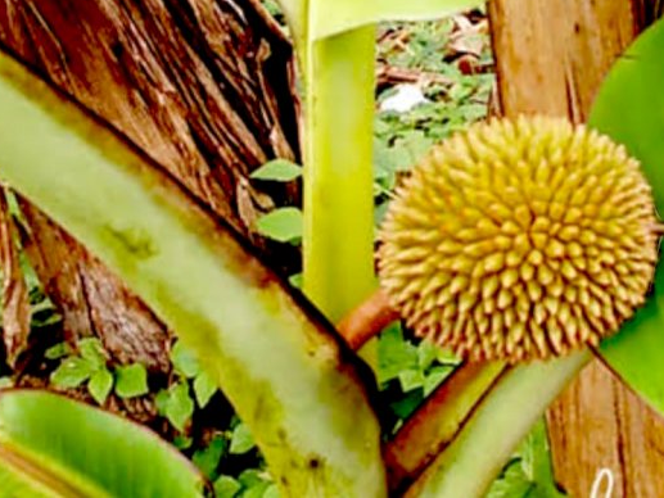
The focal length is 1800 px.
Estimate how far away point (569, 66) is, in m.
1.234
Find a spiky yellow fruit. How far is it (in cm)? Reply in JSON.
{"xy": [520, 240], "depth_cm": 92.2}
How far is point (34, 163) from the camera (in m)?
0.919
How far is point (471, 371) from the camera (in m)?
1.010
